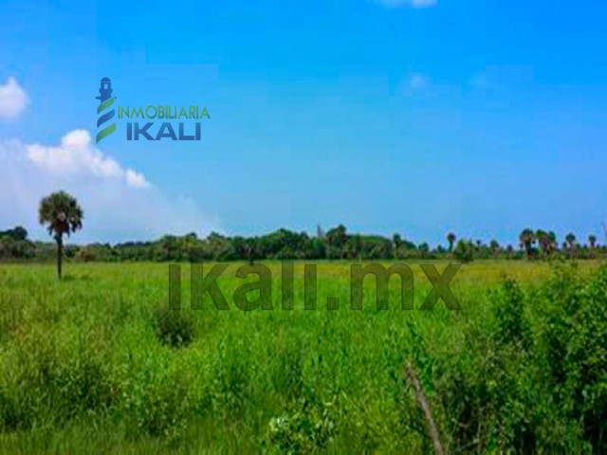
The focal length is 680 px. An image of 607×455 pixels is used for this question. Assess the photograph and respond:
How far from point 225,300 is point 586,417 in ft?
41.6

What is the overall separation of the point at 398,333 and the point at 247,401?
4087mm

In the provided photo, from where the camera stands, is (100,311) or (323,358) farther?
(100,311)

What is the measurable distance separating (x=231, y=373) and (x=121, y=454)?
2263 mm

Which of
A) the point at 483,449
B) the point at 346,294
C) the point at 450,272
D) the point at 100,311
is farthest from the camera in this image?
the point at 450,272

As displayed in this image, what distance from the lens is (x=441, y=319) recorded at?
13.0 m

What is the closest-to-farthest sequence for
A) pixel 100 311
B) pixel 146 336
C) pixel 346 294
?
pixel 146 336 → pixel 100 311 → pixel 346 294

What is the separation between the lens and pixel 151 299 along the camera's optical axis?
1664cm

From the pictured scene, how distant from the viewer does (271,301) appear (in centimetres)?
1756

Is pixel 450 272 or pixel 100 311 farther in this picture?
pixel 450 272

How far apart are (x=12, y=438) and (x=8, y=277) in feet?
66.0

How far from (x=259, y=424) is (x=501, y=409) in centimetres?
253

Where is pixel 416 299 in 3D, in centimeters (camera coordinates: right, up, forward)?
(288, -182, 1741)

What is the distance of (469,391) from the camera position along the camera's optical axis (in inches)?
236

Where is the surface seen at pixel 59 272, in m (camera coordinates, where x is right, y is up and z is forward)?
(-11.30, -2.08, 31.67)

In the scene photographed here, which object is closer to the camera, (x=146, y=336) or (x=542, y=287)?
(x=542, y=287)

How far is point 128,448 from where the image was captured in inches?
247

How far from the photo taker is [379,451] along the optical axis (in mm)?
5984

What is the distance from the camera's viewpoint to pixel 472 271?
1249 inches

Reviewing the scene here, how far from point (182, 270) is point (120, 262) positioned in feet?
103

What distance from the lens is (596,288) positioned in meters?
6.03

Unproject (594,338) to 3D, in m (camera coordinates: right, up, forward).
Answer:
(2.43, -0.93, 5.71)

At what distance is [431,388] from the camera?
6098 mm
